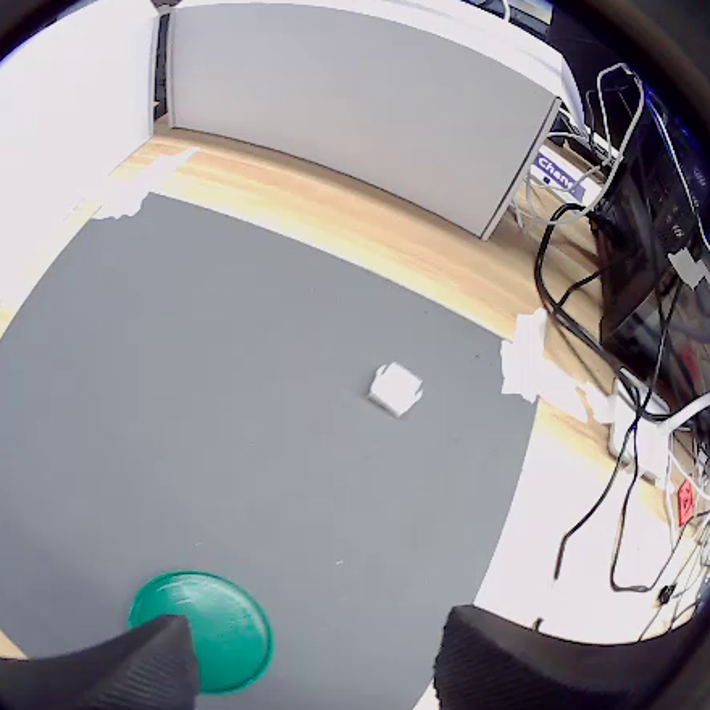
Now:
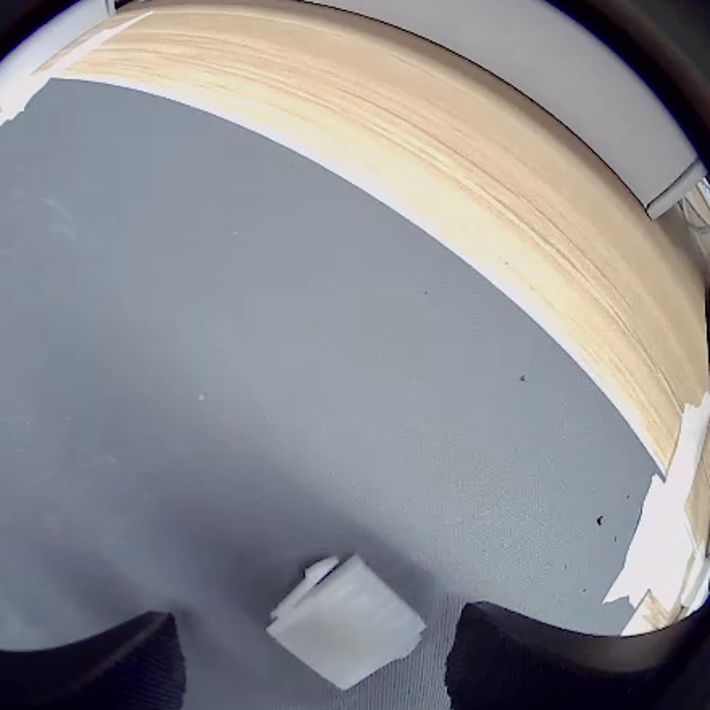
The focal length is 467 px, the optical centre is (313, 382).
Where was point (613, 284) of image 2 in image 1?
[458, 278]
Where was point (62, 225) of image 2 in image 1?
[241, 283]
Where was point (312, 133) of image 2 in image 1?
[333, 247]
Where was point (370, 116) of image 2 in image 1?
[351, 237]
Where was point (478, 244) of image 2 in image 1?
[399, 277]
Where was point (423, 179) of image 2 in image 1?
[376, 259]
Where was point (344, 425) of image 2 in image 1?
[373, 334]
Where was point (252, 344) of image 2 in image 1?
[339, 316]
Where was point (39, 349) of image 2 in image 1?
[251, 328]
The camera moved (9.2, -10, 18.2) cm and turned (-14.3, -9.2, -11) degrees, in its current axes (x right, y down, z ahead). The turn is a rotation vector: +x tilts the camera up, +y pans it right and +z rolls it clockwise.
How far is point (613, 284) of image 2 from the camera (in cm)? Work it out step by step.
Match in image 1: (458, 278)
Lens distortion: too large to triangulate
Depth: about 10.2 cm
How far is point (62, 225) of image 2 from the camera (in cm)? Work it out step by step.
Match in image 1: (241, 283)
Lens distortion: too large to triangulate
Depth: about 10.3 cm
